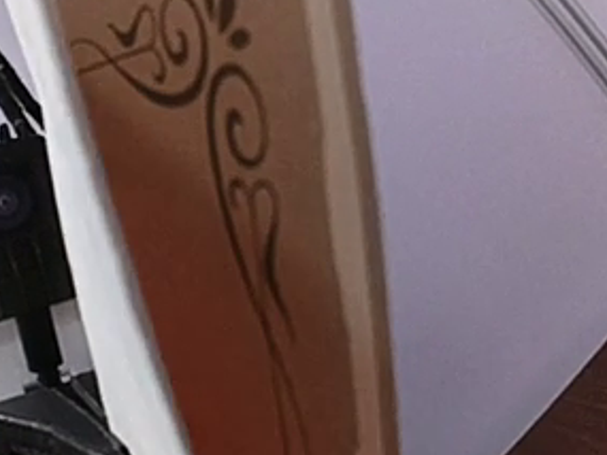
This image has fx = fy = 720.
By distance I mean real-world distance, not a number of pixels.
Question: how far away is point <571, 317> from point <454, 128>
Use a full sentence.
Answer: The estimated distance from point <571, 317> to point <454, 128> is 9.6in.

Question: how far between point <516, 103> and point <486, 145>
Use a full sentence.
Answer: The distance of point <516, 103> from point <486, 145> is about 2.6in.

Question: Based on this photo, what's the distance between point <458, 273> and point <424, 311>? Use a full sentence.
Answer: distance from point <458, 273> to point <424, 311> is roughly 2.1in

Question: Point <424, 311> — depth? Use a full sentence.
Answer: From the viewpoint of this photo, point <424, 311> is 28.3in away.

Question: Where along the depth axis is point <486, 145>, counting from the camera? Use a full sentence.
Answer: The depth of point <486, 145> is 29.6in.

